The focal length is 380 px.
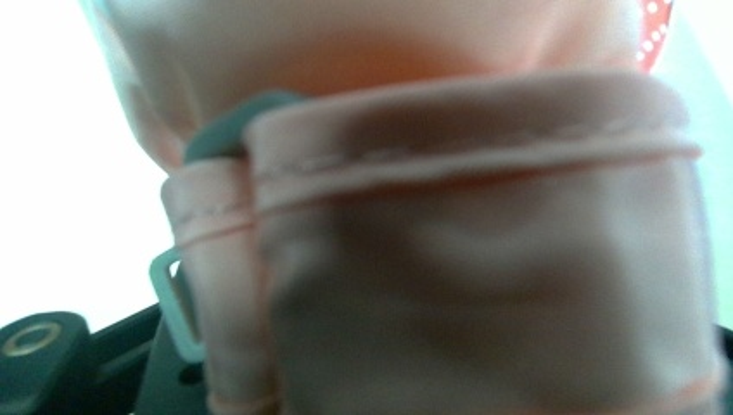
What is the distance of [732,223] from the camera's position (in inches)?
9.19

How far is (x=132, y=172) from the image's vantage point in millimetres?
213
